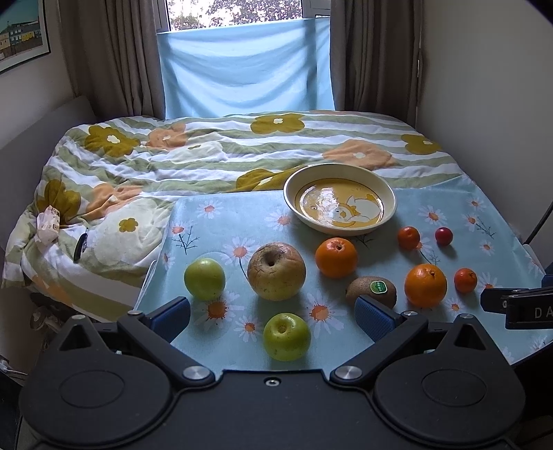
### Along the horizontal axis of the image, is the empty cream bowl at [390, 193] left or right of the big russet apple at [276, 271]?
right

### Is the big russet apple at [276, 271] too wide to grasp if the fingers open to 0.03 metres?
yep

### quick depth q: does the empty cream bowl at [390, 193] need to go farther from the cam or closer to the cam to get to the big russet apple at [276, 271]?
closer

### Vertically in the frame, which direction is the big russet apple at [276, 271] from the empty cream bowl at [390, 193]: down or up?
down

